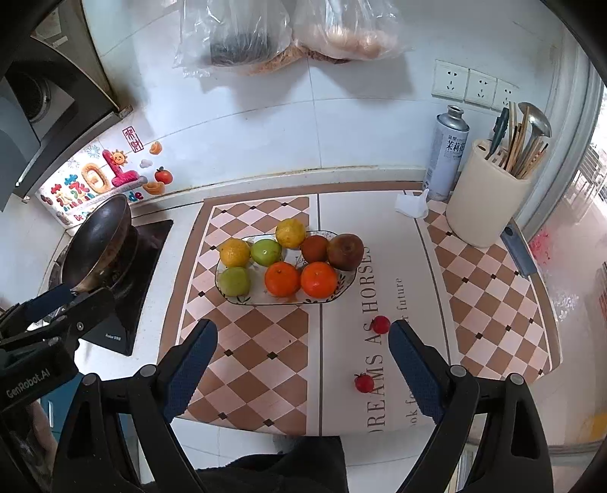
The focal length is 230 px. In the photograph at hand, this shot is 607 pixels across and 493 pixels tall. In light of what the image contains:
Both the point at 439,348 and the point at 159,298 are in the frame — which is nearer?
the point at 439,348

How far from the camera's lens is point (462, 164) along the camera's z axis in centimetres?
45.9

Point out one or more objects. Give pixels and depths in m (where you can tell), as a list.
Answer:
- cream utensil holder (486, 205): 0.347 m
- crumpled tissue (412, 205): 0.507 m
- patterned oval plate (281, 302): 0.414 m
- dark wok (97, 243)
- spray can (448, 152): 0.404 m
- brown apple (346, 251): 0.380 m

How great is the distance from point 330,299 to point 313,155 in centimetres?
35.2

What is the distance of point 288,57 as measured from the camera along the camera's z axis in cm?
30.1

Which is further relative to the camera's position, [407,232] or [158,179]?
[158,179]

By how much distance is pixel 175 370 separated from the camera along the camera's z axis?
7.2 cm

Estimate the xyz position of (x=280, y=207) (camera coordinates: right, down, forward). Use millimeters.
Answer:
(-54, -126, 576)

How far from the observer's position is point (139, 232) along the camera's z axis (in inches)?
24.31

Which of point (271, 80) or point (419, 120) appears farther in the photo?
point (419, 120)

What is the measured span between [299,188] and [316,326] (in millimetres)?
368

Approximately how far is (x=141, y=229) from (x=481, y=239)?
37.09 inches

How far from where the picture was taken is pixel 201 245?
546 mm

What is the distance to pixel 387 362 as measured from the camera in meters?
0.345

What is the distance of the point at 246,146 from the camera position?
0.514 meters

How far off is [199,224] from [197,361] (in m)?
0.564

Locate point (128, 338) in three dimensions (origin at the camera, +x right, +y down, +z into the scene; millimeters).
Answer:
(-413, 193, 420)

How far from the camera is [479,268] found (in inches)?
15.88
